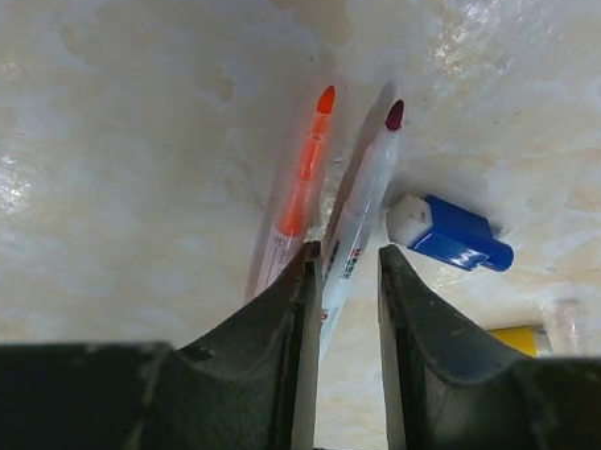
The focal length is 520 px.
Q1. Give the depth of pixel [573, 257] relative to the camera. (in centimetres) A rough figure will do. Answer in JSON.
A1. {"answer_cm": 16}

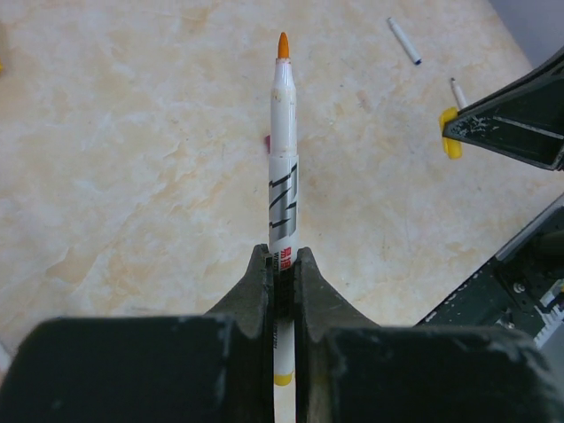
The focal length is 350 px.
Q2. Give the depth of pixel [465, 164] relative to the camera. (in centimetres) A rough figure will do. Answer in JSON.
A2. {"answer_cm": 50}

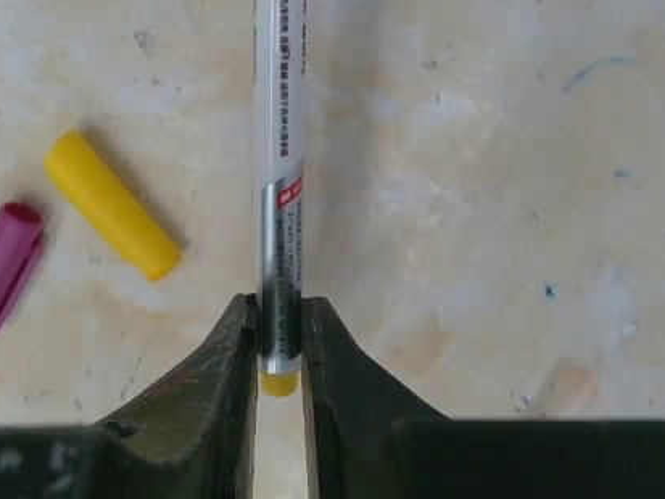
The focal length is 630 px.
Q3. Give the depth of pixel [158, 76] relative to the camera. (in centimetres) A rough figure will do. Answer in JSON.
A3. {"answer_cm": 15}

